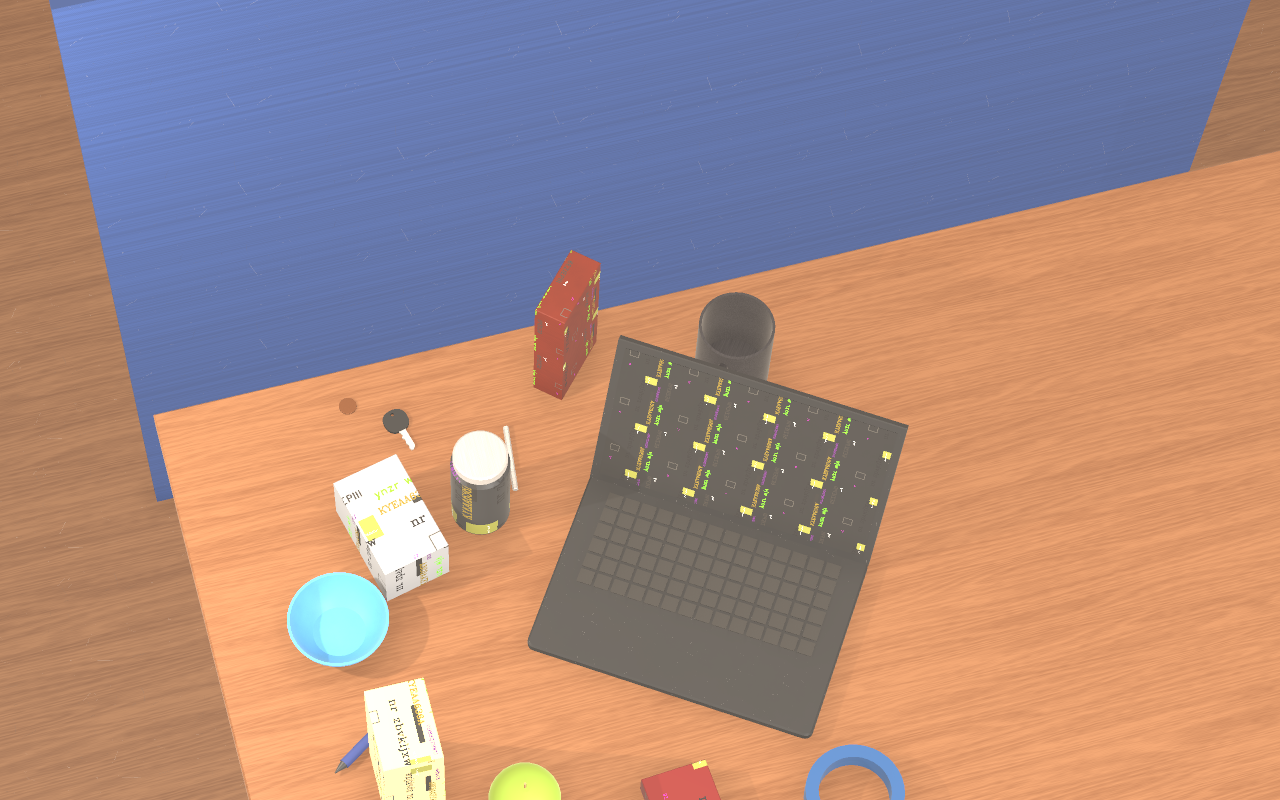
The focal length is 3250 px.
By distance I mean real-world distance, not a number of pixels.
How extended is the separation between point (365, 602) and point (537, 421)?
0.289 meters

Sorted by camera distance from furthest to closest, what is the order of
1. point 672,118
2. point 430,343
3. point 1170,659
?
point 430,343 > point 672,118 > point 1170,659

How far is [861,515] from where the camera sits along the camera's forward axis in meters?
3.453

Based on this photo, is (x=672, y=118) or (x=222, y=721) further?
(x=222, y=721)

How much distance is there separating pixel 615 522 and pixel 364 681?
1.055 feet

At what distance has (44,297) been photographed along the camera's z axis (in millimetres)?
4336

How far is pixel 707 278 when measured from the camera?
4097 mm

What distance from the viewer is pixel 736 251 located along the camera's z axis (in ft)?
13.307

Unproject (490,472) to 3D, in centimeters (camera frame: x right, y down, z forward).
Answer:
(-15.6, 7.6, 338.6)

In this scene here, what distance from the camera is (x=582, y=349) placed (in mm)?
3567

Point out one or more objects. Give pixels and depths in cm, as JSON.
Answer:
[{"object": "jar", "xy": [480, 482], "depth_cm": 338.9}, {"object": "key", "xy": [398, 425], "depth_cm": 355.6}]

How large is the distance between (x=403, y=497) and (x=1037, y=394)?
0.720 metres

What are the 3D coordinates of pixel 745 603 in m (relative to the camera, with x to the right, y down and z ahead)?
(0.112, 0.217, 3.465)

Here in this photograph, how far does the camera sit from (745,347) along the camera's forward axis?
3.617 m

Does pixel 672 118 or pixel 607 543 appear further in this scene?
pixel 672 118

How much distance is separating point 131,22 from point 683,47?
65.3 centimetres

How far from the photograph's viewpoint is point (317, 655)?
3417 millimetres

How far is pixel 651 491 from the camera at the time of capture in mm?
3515
